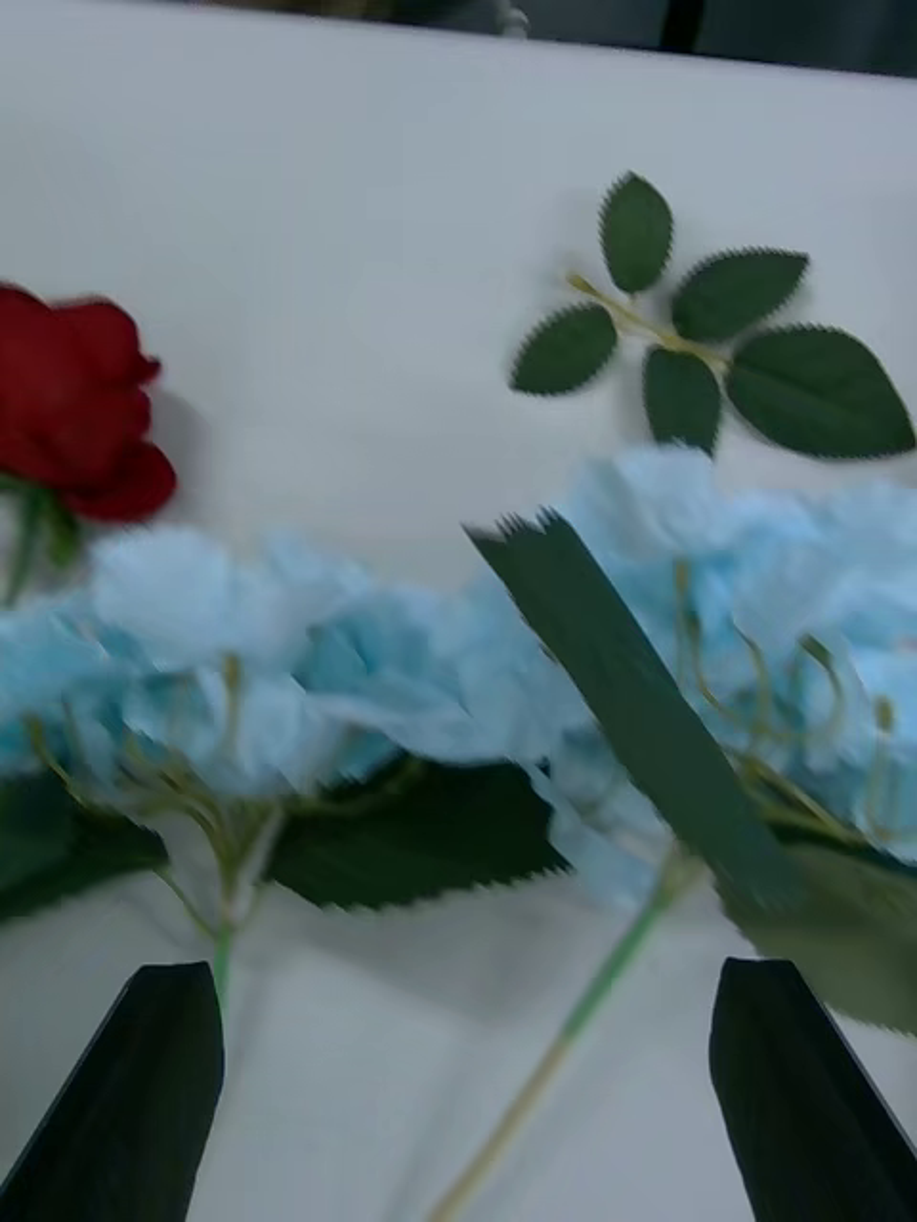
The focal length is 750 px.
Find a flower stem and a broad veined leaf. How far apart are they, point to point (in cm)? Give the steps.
Flower stem: at (673, 881), depth ≈ 23.2 cm
Broad veined leaf: at (726, 294), depth ≈ 28.8 cm
Difference in the image plane ≈ 21.0 cm
Depth difference = 28.8 − 23.2 = 5.6 cm
Straight-line distance = √(difference in the image plane² + depth difference²) = √(21.0² + 5.6²) = 21.7 cm
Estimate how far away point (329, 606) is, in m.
0.18
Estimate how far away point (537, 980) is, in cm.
22.6
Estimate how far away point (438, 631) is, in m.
0.20
